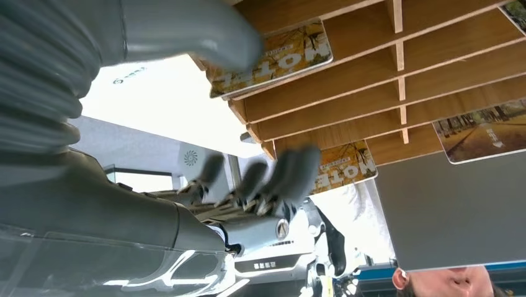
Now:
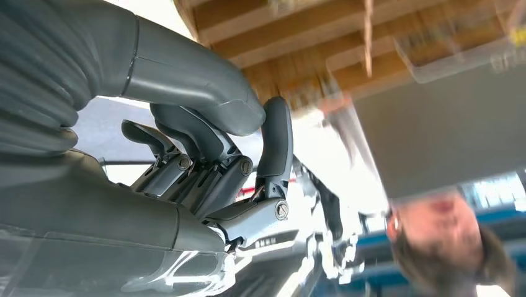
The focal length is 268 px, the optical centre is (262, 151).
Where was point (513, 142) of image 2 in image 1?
out of view
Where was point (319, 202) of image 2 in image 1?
[323, 233]
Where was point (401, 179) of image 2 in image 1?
[413, 246]
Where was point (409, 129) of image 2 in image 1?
[425, 193]
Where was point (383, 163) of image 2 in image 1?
[396, 226]
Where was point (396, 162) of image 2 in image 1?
[409, 226]
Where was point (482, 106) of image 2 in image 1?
[503, 178]
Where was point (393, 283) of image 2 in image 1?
out of view
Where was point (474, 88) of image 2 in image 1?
[495, 159]
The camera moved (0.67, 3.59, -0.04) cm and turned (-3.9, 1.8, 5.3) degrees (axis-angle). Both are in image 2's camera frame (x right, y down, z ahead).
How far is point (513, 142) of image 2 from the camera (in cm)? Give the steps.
In image 1: out of view, so can't triangulate
Estimated depth ≈ 26.5 cm
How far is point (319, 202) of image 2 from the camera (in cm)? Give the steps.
In image 1: (323, 233)
Lens distortion: small
Corrected for the turn = (323, 233) rotated by (3.9, -1.8, -5.3) degrees = (320, 208)
Shift in y = 208 - 202 = 6 px, too small to triangulate
Estimated depth ≈ 191.7 cm
